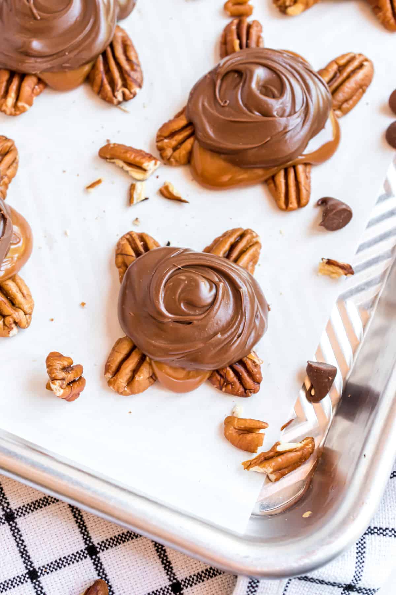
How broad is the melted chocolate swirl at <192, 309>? 4.4 centimeters
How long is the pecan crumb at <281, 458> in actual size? 2.1 centimeters
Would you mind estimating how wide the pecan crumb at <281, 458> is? 1.0 centimeters
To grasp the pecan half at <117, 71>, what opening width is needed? 1.6 centimeters
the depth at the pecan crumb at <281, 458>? 27.5 centimeters
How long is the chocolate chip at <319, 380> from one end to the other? 1.2 centimeters
